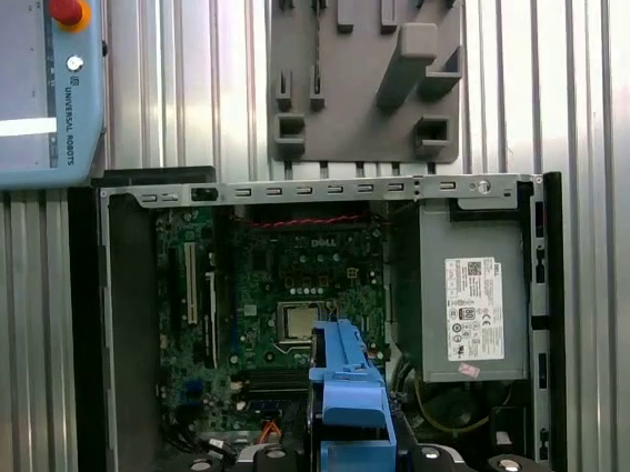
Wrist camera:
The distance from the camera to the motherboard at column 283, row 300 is 47.0 cm.
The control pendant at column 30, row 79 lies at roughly 45.8 cm from the camera.
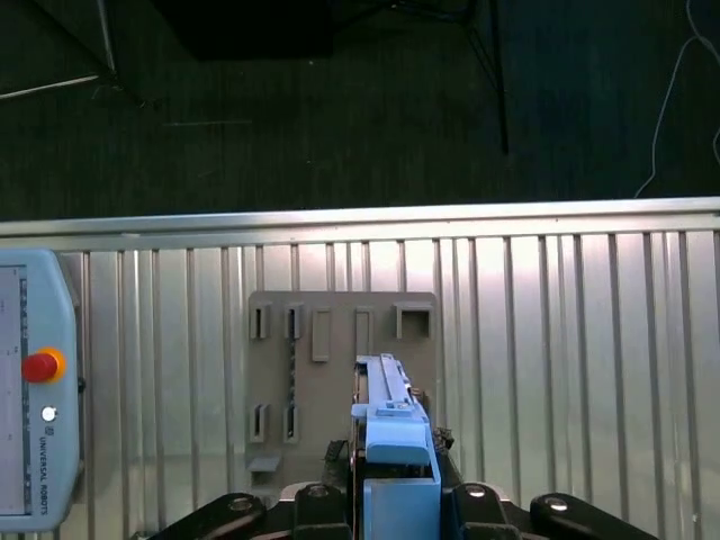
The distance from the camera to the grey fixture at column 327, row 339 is 48.3 cm.
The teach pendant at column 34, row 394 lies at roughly 45.6 cm from the camera.
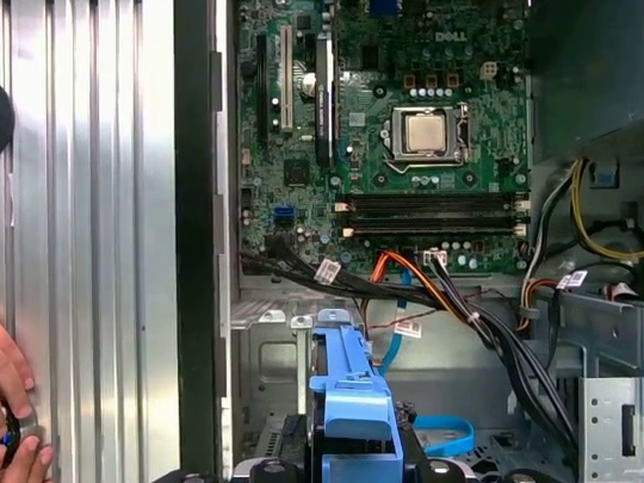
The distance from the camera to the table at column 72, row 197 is 42.4 cm.
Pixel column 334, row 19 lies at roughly 35.6 cm from the camera.
